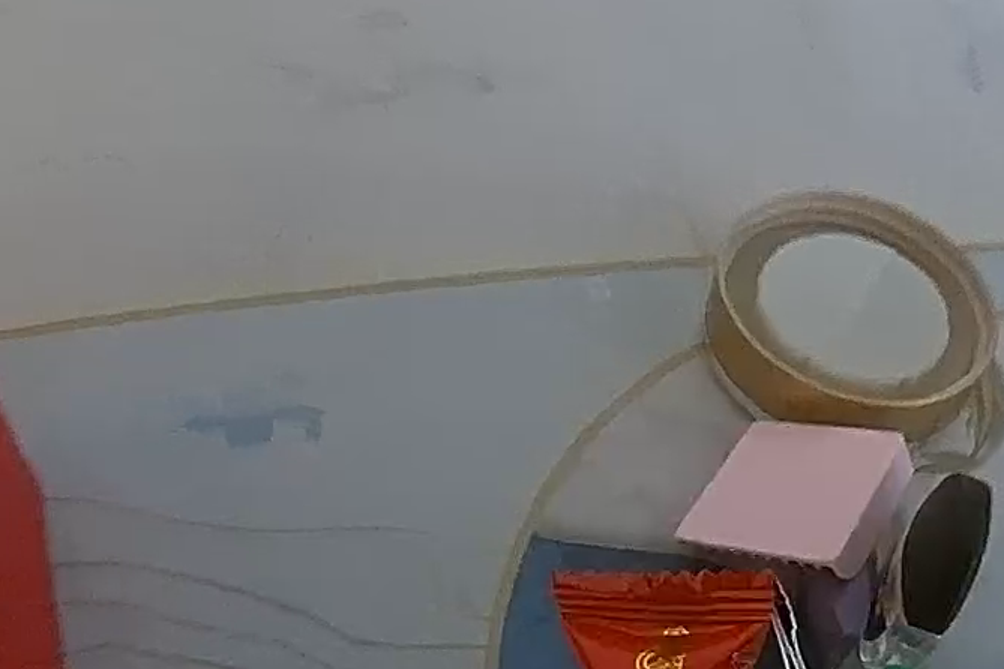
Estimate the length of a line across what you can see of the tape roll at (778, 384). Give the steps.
Physical size ≈ 7.7 cm
Edges: (709, 289), (994, 335)
Size in the image = √((994 - 709)² + (335 - 289)²) = 289 px
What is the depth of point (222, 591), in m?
0.241
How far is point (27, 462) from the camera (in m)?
0.238
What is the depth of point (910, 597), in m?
0.221
